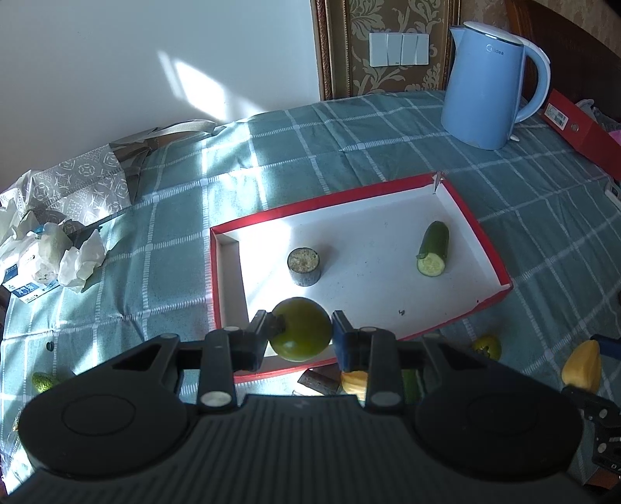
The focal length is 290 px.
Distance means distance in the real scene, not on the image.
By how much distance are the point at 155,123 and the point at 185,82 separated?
13.6 cm

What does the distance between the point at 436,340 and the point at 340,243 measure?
259 mm

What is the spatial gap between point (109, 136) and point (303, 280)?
676 mm

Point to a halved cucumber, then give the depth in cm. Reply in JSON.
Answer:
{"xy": [433, 254], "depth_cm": 28.7}

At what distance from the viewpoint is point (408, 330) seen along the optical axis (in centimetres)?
27.5

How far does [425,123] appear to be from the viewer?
0.50 m

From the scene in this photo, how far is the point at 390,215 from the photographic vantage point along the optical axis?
0.36m

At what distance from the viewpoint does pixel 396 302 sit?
295mm

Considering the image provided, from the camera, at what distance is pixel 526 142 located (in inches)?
18.24

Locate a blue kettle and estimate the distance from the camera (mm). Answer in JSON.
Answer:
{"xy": [489, 81], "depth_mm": 361}

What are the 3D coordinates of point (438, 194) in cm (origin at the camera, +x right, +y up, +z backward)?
(19.4, 7.2, -37.2)

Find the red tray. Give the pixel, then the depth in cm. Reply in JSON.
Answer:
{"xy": [493, 256], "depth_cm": 28.2}

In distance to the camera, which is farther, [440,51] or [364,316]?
[440,51]

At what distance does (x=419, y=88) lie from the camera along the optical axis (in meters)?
0.66

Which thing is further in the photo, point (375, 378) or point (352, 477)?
point (375, 378)

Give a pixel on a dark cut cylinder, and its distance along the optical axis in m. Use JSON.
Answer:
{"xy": [304, 266], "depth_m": 0.295}

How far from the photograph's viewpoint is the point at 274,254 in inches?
13.64

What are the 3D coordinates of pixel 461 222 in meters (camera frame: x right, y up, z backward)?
(0.208, 0.030, -0.335)

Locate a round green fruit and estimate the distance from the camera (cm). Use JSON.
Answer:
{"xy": [301, 330], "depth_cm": 13.6}

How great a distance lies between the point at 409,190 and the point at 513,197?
0.20 metres

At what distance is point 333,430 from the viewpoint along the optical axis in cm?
5.1
